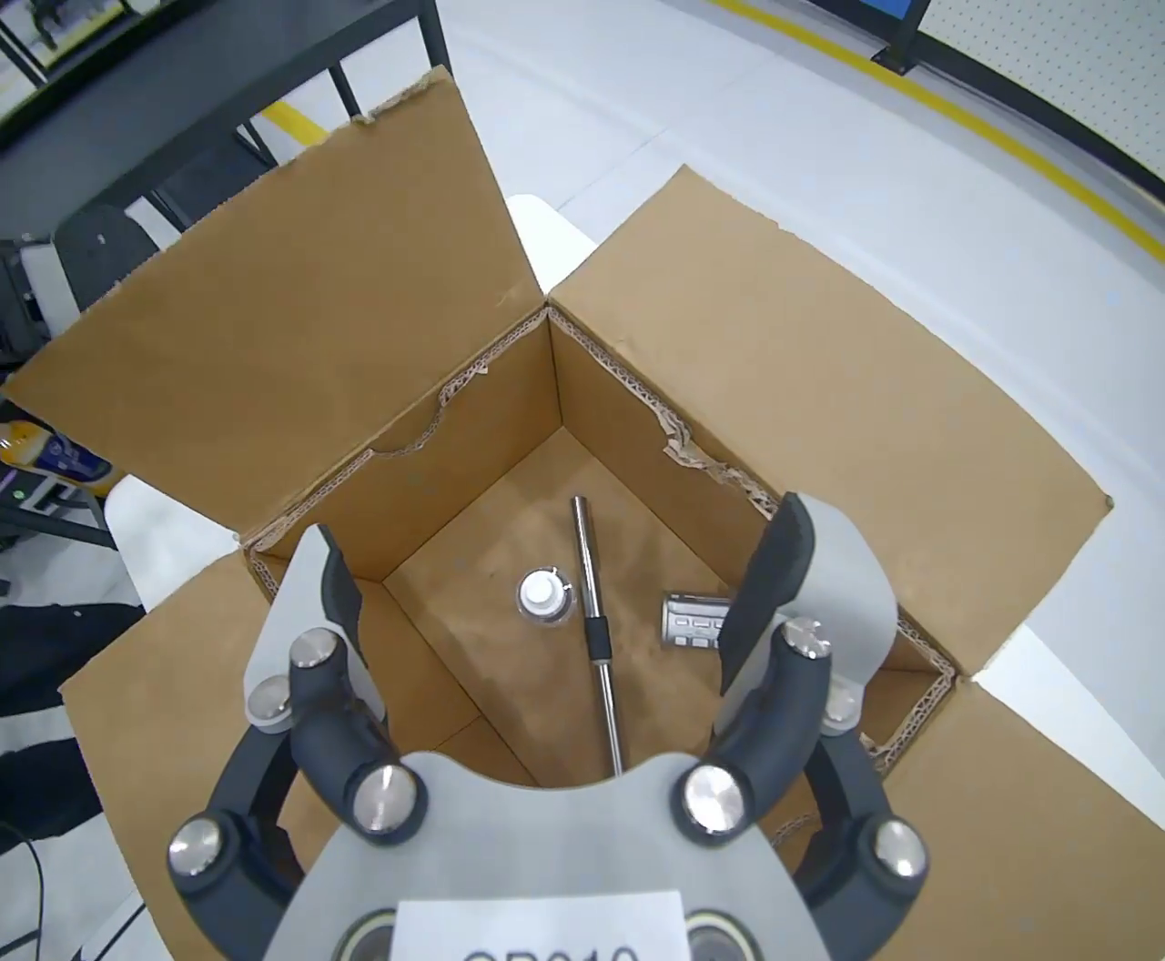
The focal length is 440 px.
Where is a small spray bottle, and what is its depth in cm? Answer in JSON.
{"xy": [543, 595], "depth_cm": 32.8}
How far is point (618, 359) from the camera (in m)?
0.265
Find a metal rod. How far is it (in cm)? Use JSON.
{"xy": [596, 629], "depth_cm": 34.5}
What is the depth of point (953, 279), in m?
1.152
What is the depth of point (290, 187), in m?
0.180
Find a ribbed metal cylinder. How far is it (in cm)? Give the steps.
Location: (692, 622)
Opposite edges: (692, 647), (697, 595)
Span in pixels = √((697 − 692)² + (647 − 595)²) = 52 px
True span ≈ 3.6 cm
Depth = focal length × true span / span in pixels = 440 × 3.6 / 52 = 30.5 cm
